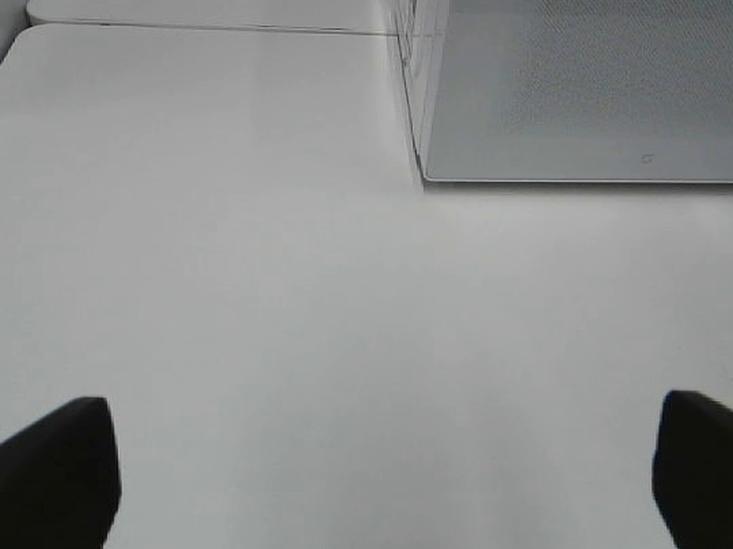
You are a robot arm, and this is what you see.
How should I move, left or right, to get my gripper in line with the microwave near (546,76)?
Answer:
right
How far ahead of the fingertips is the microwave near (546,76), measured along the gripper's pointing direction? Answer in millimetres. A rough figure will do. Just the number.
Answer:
339
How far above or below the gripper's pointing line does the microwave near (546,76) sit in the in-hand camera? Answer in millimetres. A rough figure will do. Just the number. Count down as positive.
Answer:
-34
